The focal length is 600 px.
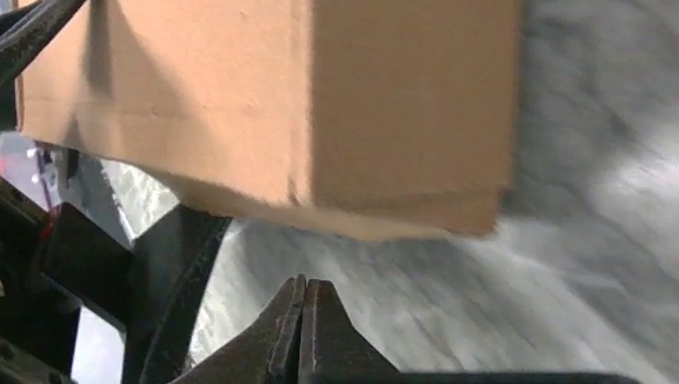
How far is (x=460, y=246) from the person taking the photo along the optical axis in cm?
18.3

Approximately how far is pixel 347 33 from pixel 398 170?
0.030 m

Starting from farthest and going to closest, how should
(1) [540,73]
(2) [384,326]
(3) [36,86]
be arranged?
1. (3) [36,86]
2. (2) [384,326]
3. (1) [540,73]

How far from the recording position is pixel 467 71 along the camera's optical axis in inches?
5.32

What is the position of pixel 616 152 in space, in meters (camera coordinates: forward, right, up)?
(0.139, 0.064, 0.009)

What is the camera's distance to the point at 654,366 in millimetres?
139

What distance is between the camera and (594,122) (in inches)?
5.60

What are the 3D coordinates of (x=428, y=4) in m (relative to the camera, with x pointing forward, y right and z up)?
(0.127, 0.019, 0.039)

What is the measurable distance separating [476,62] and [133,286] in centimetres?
18.2

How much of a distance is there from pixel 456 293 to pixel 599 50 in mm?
84

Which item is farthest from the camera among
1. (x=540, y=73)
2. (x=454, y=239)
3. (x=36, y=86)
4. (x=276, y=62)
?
(x=36, y=86)

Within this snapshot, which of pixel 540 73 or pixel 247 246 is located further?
pixel 247 246

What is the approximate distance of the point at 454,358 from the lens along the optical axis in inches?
7.56

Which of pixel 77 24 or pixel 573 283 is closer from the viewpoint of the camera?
pixel 573 283

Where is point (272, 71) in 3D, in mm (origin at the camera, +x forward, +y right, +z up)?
(128, -14, 25)

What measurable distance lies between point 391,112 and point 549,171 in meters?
0.052

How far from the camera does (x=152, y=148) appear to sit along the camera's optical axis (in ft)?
0.595

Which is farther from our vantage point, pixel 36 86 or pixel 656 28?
pixel 36 86

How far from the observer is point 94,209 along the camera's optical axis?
513 millimetres

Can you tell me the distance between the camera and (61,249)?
23.8 cm

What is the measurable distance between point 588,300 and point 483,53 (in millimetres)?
67

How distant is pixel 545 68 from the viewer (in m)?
0.151

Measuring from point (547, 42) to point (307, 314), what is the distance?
9.1 cm
